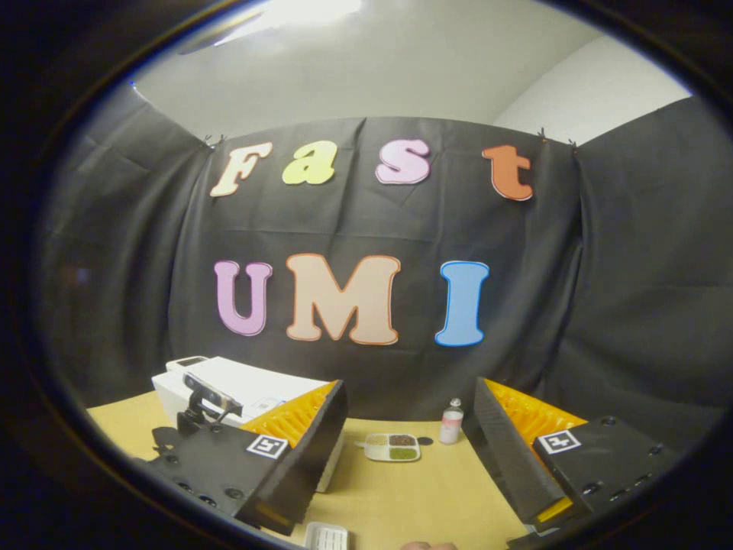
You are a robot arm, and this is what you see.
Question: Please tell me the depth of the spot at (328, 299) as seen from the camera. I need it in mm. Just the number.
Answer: 789

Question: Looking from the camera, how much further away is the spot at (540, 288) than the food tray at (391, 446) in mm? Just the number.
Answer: 111

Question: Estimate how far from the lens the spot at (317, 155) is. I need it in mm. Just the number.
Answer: 849

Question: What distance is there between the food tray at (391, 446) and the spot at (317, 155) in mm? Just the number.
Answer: 1177

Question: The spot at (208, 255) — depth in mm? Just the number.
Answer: 850

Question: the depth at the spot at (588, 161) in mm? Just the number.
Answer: 565

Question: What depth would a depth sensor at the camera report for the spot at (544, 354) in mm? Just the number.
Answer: 669

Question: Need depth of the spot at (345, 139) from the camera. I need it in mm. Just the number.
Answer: 842

